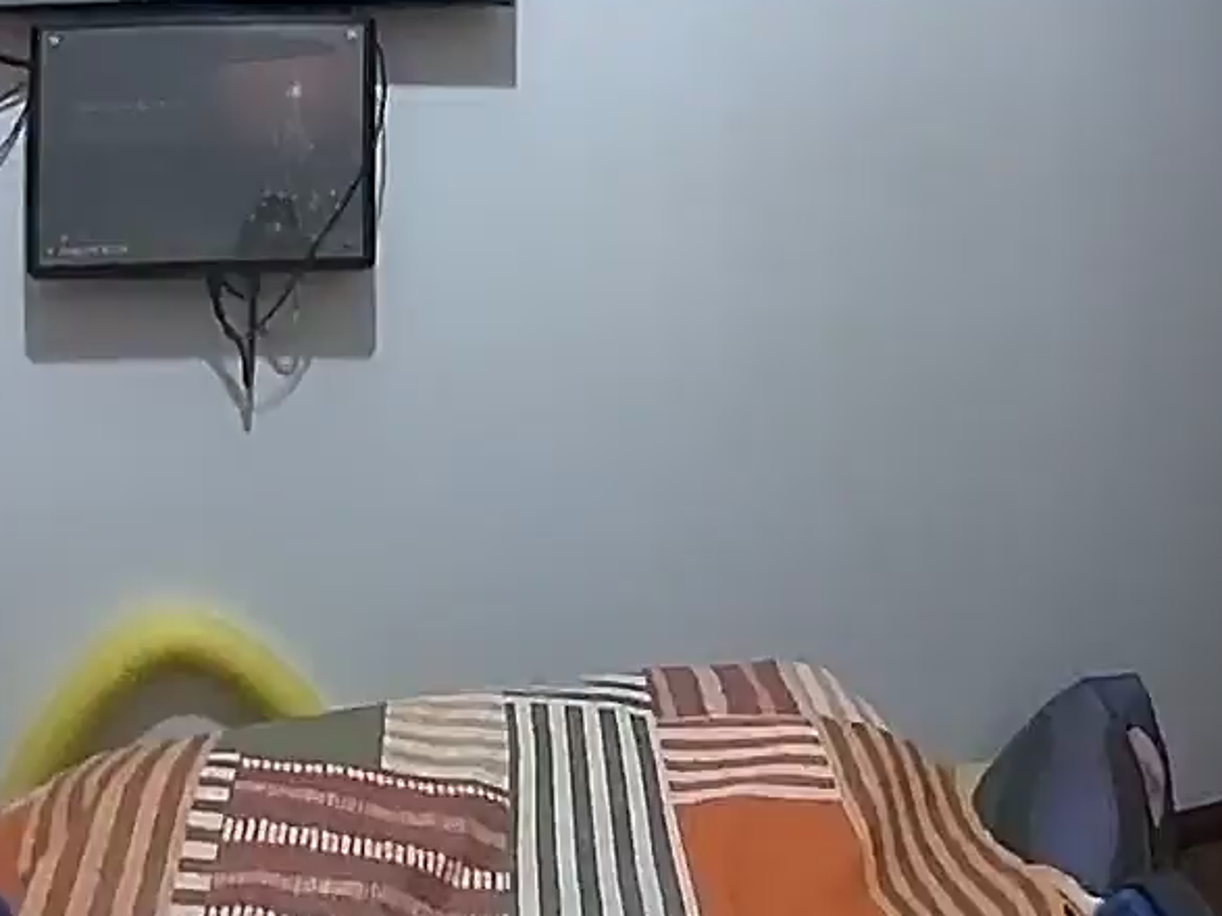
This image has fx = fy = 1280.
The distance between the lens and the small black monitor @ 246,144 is 135.1 centimeters.
